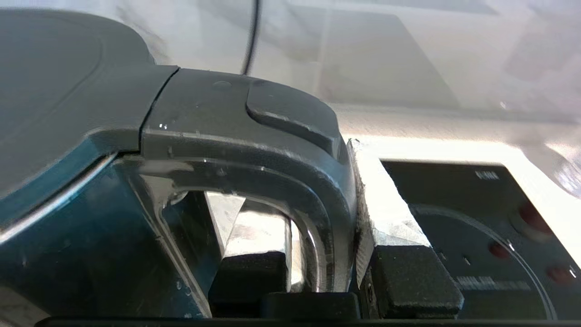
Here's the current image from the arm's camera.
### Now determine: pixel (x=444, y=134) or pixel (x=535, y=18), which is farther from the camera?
pixel (x=444, y=134)

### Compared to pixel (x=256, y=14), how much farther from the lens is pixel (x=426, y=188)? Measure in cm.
5.1

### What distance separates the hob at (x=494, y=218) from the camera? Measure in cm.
36.4

